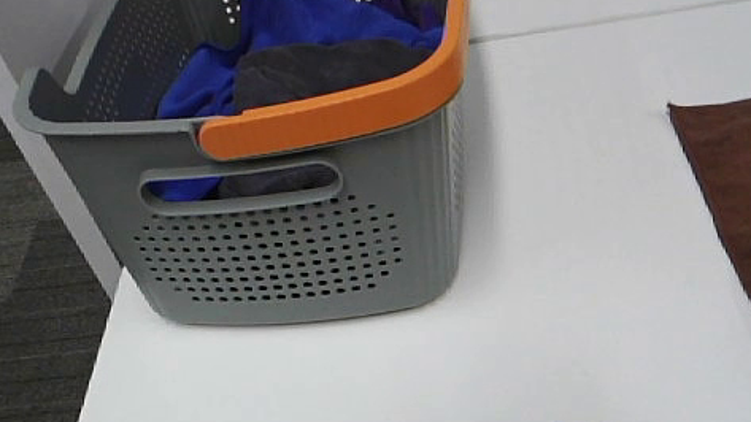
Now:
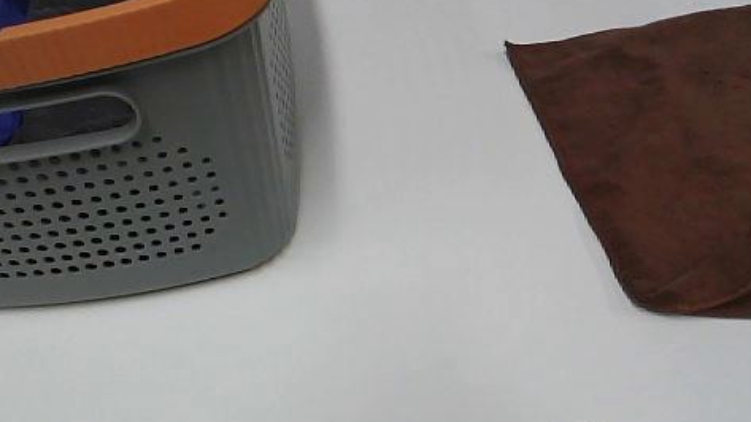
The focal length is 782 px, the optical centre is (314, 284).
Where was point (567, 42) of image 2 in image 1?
[731, 105]
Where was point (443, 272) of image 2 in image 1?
[596, 323]
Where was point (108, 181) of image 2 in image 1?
[307, 229]
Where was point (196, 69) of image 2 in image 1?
[393, 143]
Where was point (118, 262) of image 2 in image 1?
[304, 294]
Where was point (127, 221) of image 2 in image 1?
[317, 261]
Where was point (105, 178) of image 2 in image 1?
[305, 227]
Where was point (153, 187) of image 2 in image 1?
[342, 236]
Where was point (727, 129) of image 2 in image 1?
out of view
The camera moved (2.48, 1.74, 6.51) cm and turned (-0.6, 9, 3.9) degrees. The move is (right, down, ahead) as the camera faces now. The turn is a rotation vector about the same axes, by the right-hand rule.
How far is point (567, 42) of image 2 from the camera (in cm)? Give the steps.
Match in image 1: (731, 105)
Lens distortion: small
Corrected for the turn = (731, 105) rotated by (0.6, -9, -3.9) degrees = (573, 86)
Shift in y = 86 - 42 = 44 px
Pixels from centre = 86 - 284 = -198 px
Depth = (focal length × move down - pixels from centre × move ahead) / shift = (782 × 1.74 - (-198) × 6.51) / 44 = (1360.68 - (-1288.98)) / 44 = 2649.66 / 44 = 60.2 cm
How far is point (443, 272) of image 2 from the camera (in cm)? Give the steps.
Match in image 1: (596, 323)
Lens distortion: small
Corrected for the turn = (596, 323) rotated by (0.6, -9, -3.9) degrees = (465, 299)
Shift in y = 299 - 272 = 27 px
Pixels from centre = 299 - 284 = 15 px
Depth = (focal length × move down - pixels from centre × move ahead) / shift = (782 × 1.74 - 15 × 6.51) / 27 = (1360.68 - 97.65) / 27 = 1263.03 / 27 = 46.8 cm
